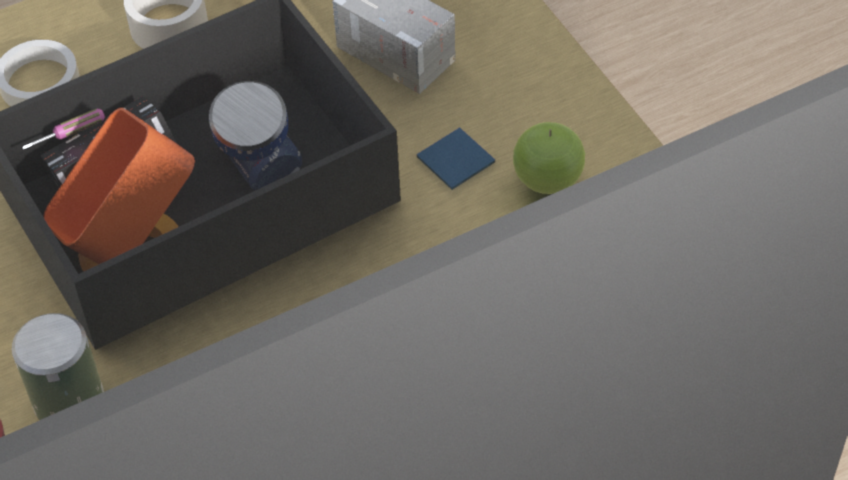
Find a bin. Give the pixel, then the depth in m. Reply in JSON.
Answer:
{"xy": [129, 194], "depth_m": 1.779}

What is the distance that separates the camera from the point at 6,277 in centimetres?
189.1

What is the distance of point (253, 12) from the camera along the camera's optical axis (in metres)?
1.976

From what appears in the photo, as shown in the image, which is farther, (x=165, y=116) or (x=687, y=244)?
(x=165, y=116)

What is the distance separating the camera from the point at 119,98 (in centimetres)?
195.5

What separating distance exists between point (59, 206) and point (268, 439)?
64.5 centimetres

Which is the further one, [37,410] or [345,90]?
[345,90]

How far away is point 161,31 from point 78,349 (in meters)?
0.515

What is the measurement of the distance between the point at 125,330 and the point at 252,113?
0.896 ft

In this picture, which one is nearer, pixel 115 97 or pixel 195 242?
pixel 195 242

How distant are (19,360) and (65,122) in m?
0.327

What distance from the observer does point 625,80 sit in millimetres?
3293

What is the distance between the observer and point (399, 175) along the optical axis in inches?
75.09

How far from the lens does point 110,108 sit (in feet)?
6.425

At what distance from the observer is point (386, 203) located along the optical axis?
76.02 inches

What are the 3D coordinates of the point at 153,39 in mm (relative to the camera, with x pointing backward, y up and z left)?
(-2077, 243, 327)

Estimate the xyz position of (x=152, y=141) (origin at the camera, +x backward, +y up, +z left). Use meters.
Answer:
(-1.775, 0.102, 0.281)

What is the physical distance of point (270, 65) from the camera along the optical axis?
6.741 feet
